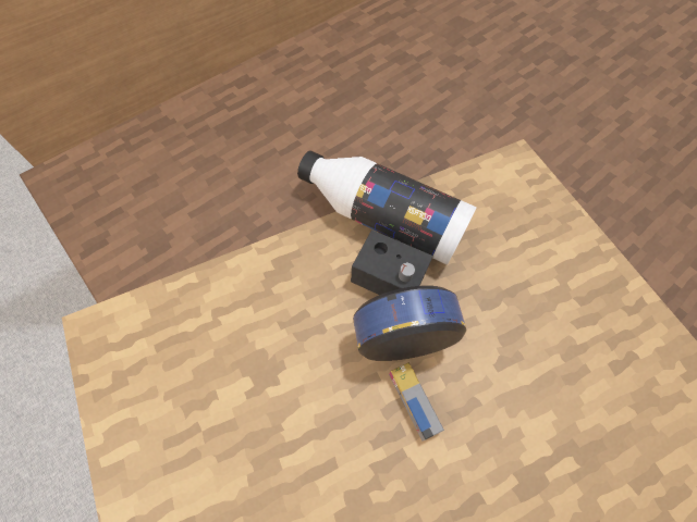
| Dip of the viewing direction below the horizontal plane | 63 deg |
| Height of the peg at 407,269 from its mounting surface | 1.3 centimeters |
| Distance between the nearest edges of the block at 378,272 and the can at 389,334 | 1.1 centimeters |
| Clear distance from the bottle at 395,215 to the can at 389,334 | 4.2 centimeters |
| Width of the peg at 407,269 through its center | 1.2 centimeters |
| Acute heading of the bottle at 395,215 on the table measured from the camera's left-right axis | 29 deg |
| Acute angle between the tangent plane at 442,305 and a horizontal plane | 28 deg |
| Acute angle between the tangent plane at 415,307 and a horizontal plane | 2 deg |
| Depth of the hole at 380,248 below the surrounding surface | 0.9 centimeters |
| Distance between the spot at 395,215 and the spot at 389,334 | 12.1 centimeters |
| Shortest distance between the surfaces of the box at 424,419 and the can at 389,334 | 0.5 centimeters |
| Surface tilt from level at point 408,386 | 0 deg |
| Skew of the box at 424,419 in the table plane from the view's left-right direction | 65 deg |
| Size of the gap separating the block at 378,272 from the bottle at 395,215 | 0.5 centimeters |
